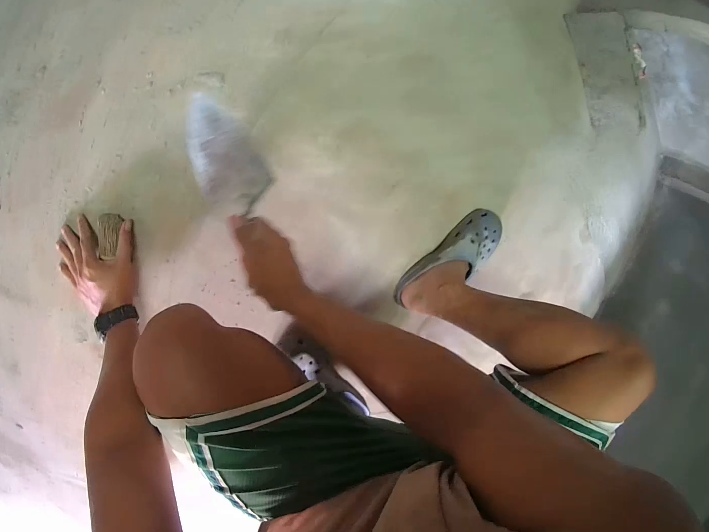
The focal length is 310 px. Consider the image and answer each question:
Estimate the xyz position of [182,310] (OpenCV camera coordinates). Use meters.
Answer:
(-0.191, 0.047, 0.308)

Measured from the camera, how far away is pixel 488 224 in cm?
65.2

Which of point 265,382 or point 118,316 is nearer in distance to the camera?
point 265,382

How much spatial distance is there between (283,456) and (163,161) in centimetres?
43.2

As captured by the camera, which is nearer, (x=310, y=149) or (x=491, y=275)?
(x=310, y=149)

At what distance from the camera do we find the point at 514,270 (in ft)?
2.819

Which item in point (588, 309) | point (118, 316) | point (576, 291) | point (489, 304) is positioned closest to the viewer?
point (118, 316)

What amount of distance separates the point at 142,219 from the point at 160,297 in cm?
13.8

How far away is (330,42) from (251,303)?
476 millimetres

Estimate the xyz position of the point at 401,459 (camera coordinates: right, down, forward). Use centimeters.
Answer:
(5.5, 22.2, 30.9)

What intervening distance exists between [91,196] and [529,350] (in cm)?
75.4

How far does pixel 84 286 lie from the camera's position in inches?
13.23

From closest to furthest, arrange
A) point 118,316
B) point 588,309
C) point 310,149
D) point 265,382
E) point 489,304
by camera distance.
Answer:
point 265,382
point 118,316
point 310,149
point 489,304
point 588,309

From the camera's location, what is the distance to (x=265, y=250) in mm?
380

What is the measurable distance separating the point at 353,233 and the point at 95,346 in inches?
21.93

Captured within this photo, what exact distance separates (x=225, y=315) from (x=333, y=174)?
1.026ft

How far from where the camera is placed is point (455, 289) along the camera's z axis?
58.0 centimetres

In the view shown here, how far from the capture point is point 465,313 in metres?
0.554

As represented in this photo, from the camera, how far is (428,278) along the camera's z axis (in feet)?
2.036

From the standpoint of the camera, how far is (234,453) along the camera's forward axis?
0.809ft

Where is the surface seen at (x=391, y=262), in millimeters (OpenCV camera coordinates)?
(75, -6, 639)

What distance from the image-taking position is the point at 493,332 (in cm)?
50.6

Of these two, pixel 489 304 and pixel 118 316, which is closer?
pixel 118 316
